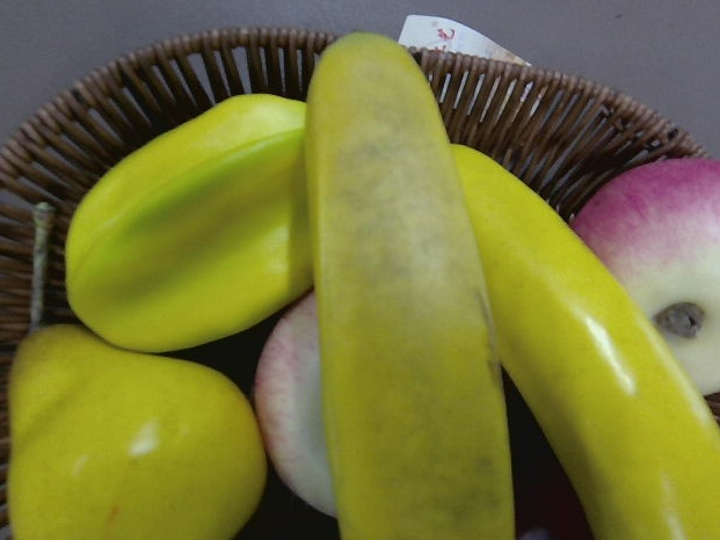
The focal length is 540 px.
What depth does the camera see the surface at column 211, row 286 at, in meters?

0.157 meters.

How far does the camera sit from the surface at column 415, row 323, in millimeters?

101 millimeters.

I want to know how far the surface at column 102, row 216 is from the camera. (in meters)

0.154 meters.

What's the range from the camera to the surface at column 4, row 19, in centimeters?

21.6 centimeters.

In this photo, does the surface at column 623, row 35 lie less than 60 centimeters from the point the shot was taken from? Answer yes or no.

Yes.

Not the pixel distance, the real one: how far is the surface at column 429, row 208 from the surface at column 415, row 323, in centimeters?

2.5 centimeters.

